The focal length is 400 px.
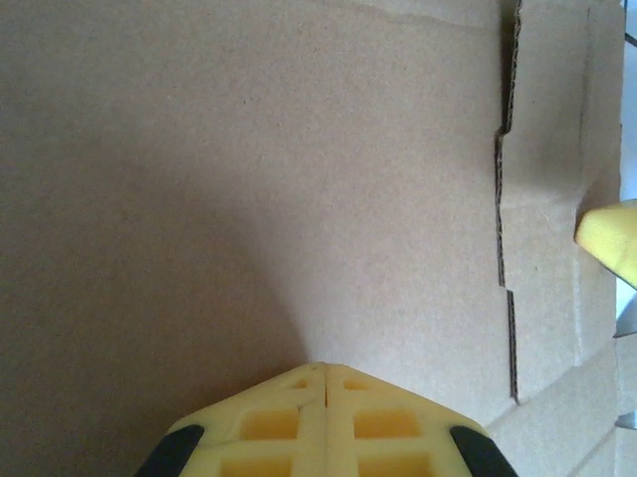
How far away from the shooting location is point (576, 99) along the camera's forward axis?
0.559 ft

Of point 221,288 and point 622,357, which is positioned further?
point 622,357

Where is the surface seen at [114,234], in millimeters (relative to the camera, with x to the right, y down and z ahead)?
(-38, -1, 74)

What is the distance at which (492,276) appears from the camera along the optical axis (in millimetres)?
145

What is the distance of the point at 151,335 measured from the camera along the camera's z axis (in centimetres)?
7.9

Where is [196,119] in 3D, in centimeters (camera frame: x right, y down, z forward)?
(-2.5, -2.5, 8.1)

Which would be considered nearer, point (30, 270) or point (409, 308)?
point (30, 270)

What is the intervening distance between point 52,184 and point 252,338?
2.00 inches

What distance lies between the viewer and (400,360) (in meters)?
0.120

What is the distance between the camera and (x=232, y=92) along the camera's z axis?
0.084 meters

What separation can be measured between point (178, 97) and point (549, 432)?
0.683 ft

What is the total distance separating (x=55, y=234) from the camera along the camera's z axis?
6.8 cm

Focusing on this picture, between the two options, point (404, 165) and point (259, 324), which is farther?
point (404, 165)

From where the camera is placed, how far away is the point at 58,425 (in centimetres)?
7.0

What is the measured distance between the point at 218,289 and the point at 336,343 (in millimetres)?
37

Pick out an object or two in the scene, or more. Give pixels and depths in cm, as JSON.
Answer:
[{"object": "paper box", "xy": [249, 179], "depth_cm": 8.8}]

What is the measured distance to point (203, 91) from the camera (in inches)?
3.19
